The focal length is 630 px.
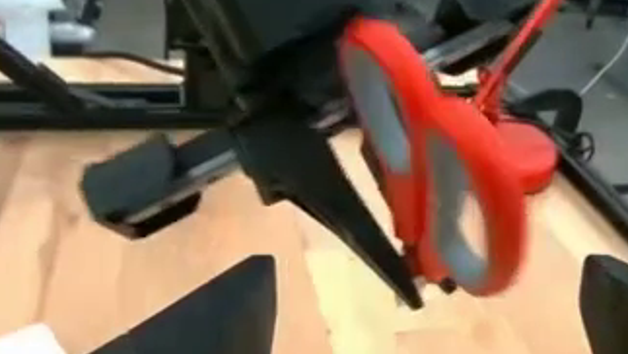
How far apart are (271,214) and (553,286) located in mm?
245

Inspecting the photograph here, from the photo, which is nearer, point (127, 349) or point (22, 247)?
point (127, 349)

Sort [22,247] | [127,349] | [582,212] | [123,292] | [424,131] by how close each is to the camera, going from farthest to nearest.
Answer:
[582,212], [22,247], [123,292], [424,131], [127,349]

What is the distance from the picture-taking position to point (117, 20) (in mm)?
2806

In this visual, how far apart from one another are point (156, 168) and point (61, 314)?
0.879 ft

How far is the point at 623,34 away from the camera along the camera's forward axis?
395.8cm

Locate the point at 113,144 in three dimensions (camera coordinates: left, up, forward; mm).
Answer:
(194, 31, 633)

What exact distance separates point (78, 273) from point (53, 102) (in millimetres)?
228

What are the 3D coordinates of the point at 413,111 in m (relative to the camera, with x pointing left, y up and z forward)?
(-0.024, 0.016, 0.149)

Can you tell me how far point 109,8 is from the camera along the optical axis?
291.5 cm

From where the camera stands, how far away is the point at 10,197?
547 millimetres

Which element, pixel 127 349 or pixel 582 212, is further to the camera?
pixel 582 212

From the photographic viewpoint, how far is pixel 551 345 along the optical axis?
0.445 metres

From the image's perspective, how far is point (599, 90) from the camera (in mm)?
3109

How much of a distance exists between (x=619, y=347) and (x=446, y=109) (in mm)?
65

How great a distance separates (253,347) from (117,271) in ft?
1.356

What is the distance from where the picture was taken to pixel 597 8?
4.013m

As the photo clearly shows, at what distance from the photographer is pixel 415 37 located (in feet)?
0.791

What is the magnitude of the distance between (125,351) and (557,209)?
23.18 inches

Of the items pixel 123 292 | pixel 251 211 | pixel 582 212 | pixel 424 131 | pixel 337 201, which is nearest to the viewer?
pixel 424 131

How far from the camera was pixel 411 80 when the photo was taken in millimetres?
147

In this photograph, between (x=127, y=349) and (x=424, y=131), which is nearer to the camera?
(x=127, y=349)

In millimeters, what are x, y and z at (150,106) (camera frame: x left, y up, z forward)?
(166, 73, 663)
